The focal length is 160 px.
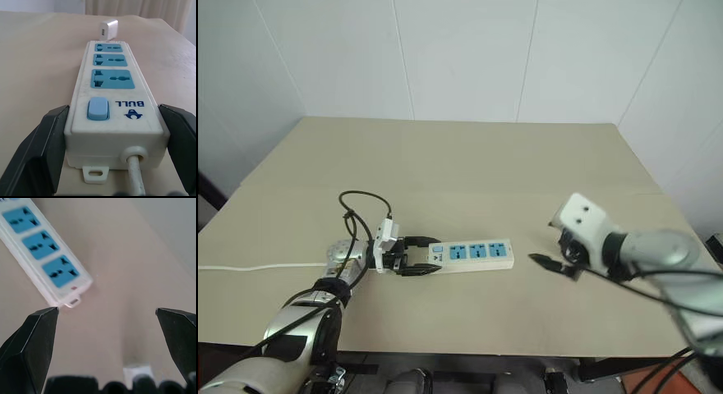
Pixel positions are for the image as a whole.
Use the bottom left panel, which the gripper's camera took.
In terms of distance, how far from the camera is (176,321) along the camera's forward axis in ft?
0.272

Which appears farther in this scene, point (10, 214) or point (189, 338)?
point (10, 214)

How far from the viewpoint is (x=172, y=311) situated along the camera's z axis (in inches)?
3.49

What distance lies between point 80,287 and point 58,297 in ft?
0.101

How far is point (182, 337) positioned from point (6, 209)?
0.751 ft

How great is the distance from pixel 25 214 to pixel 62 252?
6.9 centimetres

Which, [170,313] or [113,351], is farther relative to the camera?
[113,351]

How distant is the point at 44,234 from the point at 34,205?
0.045 m

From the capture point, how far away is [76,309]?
8.58 inches

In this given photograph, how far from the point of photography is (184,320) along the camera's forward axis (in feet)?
0.252

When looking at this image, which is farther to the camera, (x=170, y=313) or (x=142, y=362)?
(x=142, y=362)

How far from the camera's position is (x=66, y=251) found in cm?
20.5

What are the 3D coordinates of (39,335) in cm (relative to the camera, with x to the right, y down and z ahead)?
(-2.6, 1.8, 7.0)

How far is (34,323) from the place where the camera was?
0.230ft

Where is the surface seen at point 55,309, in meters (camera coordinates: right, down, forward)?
(-0.027, 0.008, 0.101)

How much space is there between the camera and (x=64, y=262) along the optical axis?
0.669 ft

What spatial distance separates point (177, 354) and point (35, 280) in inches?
6.77

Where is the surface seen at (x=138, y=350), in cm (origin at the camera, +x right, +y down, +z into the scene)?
(5.8, 7.8, 23.1)

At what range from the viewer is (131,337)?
23.5cm

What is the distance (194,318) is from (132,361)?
17.0 centimetres

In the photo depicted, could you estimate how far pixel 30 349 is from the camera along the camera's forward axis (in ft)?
0.204
